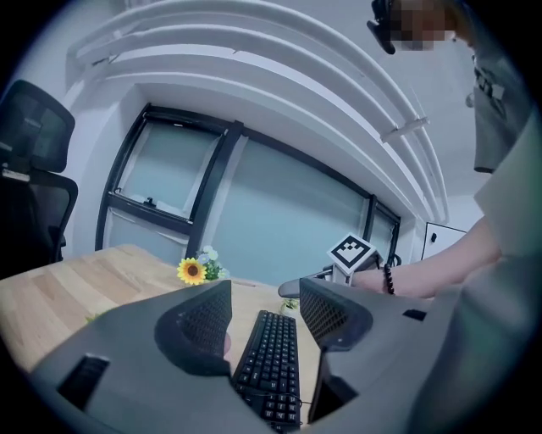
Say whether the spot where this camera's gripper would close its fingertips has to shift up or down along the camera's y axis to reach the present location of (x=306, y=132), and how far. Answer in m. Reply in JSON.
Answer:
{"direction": "up", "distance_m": 0.659}

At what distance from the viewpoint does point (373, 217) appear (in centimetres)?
127.5

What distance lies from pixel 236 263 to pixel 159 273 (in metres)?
0.620

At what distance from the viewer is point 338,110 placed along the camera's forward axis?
0.713 metres

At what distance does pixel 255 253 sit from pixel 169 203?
0.788m

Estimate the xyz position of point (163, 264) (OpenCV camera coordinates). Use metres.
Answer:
(-0.505, 0.232, 0.486)

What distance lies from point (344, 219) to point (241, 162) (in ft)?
3.828

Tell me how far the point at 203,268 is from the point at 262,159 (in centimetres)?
92.7

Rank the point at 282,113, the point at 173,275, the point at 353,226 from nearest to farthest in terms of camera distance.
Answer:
1. the point at 173,275
2. the point at 282,113
3. the point at 353,226

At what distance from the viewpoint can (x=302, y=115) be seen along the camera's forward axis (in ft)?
2.448

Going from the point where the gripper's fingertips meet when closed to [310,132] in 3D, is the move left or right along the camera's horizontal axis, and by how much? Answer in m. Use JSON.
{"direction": "right", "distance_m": 0.289}

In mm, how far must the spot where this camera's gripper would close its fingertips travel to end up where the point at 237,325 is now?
367

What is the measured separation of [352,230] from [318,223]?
49.7 centimetres

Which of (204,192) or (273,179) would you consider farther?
(273,179)

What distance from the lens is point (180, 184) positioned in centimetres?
86.2

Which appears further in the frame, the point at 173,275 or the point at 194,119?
the point at 194,119

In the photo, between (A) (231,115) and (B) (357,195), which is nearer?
(A) (231,115)

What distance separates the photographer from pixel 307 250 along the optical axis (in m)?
1.143

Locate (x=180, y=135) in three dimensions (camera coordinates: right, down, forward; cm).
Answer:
(-73.0, -67.6, 83.1)

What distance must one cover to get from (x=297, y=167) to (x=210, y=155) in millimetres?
751

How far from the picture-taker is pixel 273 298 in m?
0.544

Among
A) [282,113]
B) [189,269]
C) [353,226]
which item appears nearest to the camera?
[189,269]

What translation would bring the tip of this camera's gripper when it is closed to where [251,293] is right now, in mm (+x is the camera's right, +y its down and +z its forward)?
(-87, 308, 432)

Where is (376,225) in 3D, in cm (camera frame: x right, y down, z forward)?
(143.0, 12.6, 140.2)

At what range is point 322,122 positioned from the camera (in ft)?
2.648

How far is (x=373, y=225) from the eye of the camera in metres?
1.267

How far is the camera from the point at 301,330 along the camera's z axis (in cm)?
35.8
